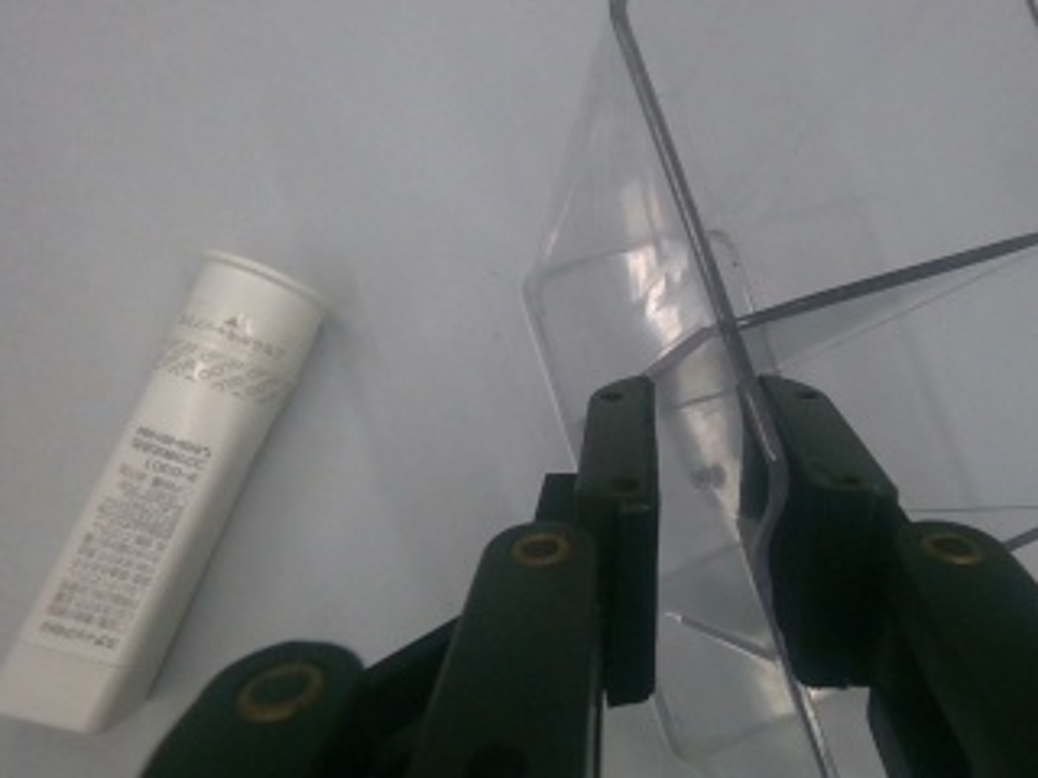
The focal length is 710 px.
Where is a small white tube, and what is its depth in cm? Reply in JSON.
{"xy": [82, 659], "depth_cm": 12.3}
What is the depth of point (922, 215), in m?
0.21
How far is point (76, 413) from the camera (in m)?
0.15
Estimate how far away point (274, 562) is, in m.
0.15
